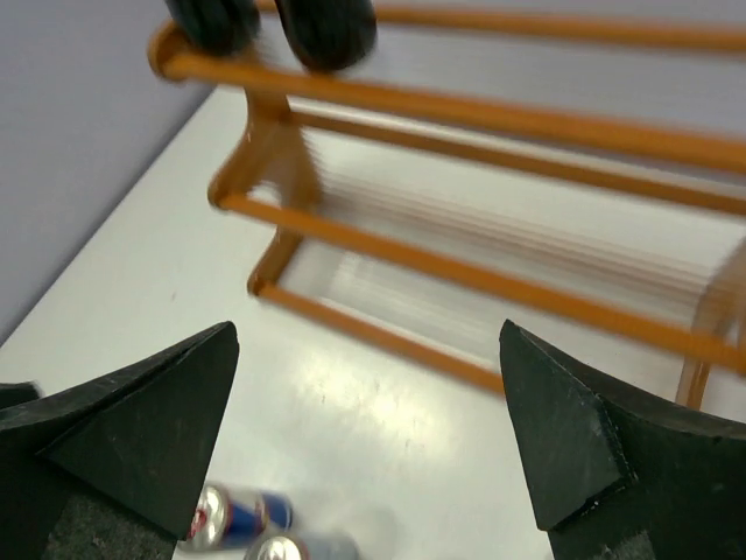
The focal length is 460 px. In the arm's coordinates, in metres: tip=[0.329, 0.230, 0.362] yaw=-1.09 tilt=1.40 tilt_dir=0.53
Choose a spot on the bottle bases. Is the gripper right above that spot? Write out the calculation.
Bottle bases: pixel (216, 18)
Where the gripper would land: (468, 471)
Offset right in the image ≈ -0.136 m
Offset up in the image ≈ 0.283 m
Image right, in the arm's axes = (cos(yaw), sin(yaw)) = (cos(-1.09), sin(-1.09)) = (0.462, -0.887)
Image up, in the arm's axes = (-sin(yaw), cos(yaw)) = (0.887, 0.462)
Move = offset right · image right + offset up · image up = -0.136 · (0.462, -0.887) + 0.283 · (0.887, 0.462) = (0.188, 0.251) m
Target = tip + move = (0.329, 0.230) + (0.188, 0.251) = (0.517, 0.481) m
Length of the move = √(0.188² + 0.251²) = 0.314 m
Lined up (within 0.02 m)? 0.314 ≥ 0.02, so no
